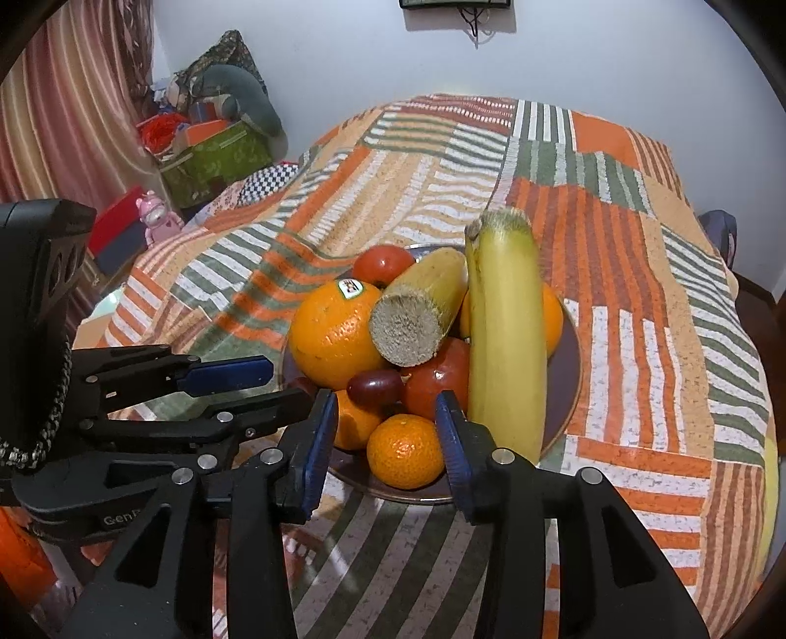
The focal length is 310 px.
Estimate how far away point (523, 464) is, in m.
0.070
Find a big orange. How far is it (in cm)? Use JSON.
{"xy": [331, 344], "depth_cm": 15.3}
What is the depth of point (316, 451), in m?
0.081
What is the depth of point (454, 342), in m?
0.149
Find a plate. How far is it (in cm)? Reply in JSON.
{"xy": [563, 373], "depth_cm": 15.3}
